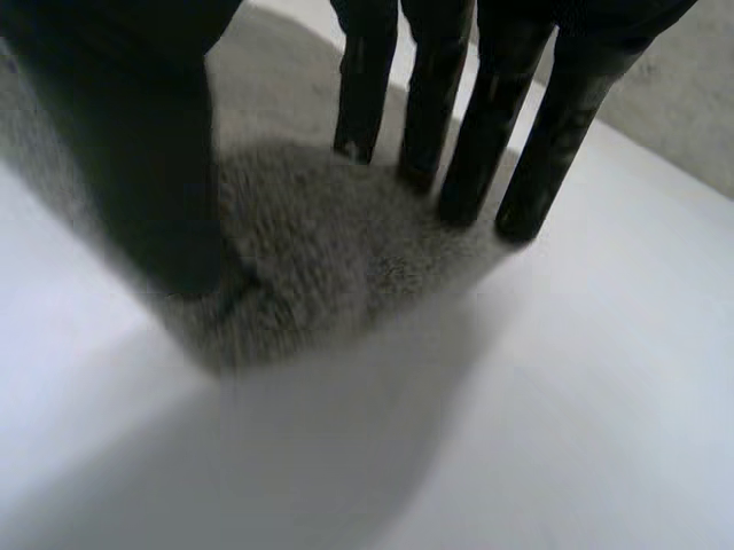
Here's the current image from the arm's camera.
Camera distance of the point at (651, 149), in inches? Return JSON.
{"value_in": 23.1}
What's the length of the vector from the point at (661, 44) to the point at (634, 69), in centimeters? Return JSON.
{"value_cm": 3.6}
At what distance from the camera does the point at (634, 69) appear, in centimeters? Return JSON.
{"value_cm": 57.0}
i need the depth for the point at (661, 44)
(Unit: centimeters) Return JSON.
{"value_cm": 54.6}
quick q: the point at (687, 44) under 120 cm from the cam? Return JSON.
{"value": true}
